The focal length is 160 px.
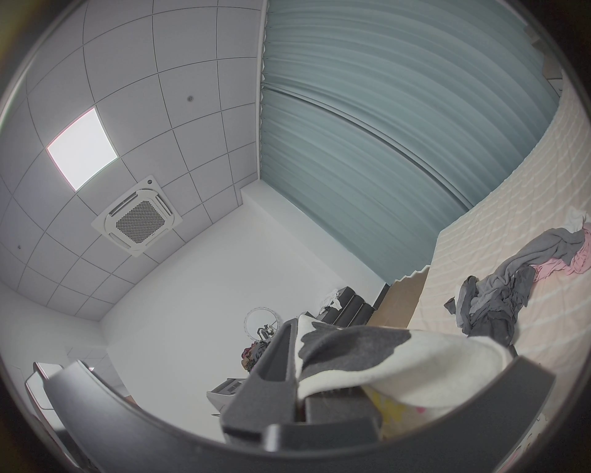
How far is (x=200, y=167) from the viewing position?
1.80 meters

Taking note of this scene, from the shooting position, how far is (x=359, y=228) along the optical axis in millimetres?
1959

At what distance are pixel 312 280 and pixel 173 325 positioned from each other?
2228 millimetres

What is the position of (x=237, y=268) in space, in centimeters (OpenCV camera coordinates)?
(-89.5, 48.5, 235.9)

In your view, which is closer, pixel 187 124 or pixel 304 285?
pixel 187 124

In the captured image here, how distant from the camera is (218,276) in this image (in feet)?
7.40

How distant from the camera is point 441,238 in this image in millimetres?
947

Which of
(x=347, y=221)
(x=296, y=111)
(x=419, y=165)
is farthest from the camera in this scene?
(x=347, y=221)

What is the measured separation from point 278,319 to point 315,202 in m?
1.74

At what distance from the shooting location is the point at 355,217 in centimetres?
190.9

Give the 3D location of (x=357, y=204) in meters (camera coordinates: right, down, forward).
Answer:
(0.725, -0.371, 1.774)

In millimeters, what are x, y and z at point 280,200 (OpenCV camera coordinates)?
(-257, -622, 2686)

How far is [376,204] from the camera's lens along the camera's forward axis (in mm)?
1576

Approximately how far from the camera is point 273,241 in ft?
8.64

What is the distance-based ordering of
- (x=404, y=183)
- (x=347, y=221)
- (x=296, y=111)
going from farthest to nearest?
(x=347, y=221) → (x=296, y=111) → (x=404, y=183)

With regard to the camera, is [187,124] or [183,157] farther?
[183,157]

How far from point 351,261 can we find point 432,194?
145.9 centimetres

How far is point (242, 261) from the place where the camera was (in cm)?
242.2

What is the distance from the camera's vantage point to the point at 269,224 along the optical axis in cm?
268.0

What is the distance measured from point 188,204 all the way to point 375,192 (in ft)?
8.03

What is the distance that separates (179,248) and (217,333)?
156.6 cm

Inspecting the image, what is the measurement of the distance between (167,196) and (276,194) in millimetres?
1702

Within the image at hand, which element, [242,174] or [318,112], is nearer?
[318,112]
